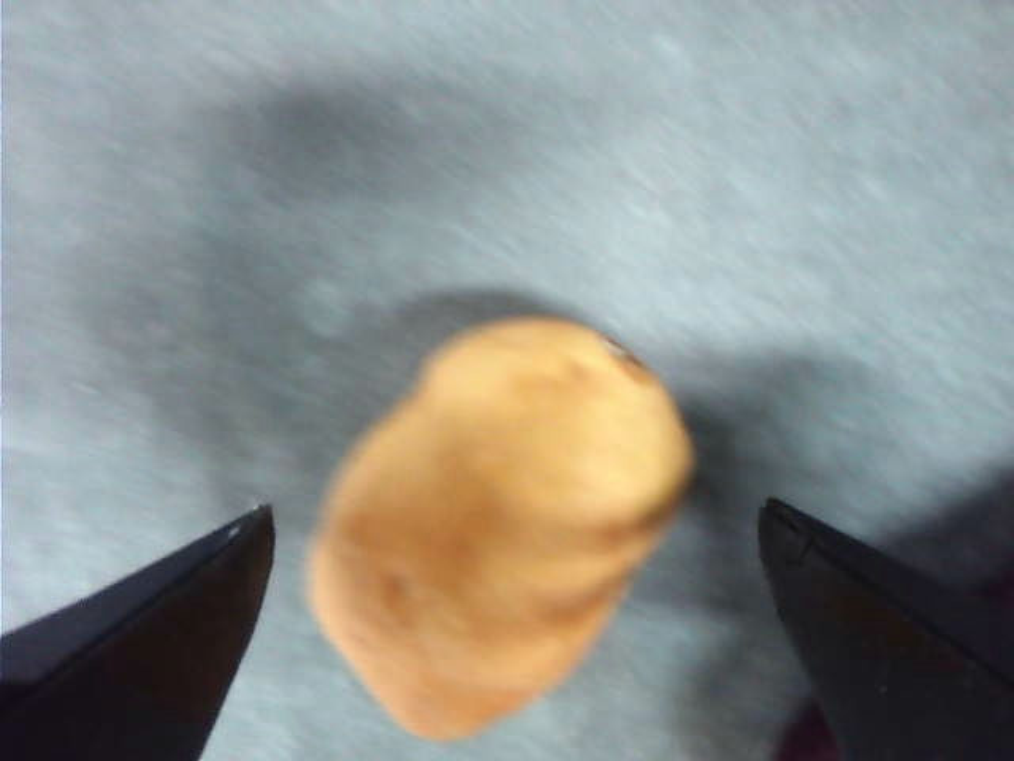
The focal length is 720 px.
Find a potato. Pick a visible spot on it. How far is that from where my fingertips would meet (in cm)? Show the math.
Where the fingertips would meet: at (518, 526), depth ≈ 13.3 cm
Potato: at (498, 522), depth ≈ 13.1 cm
Ahead = object depth − fingertip depth = 13.1 − 13.3 = -0.2 cm
Right of the fingertips ≈ -0.4 cm
Down from the fingertips ≈ -0.1 cm
Straight-line distance = √(ahead² + right² + down²) = √((-0.2)² + (-0.4)² + (-0.1)²) = 0.5 cm
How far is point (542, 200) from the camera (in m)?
0.17
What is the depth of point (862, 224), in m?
0.15
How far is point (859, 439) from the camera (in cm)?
15.4
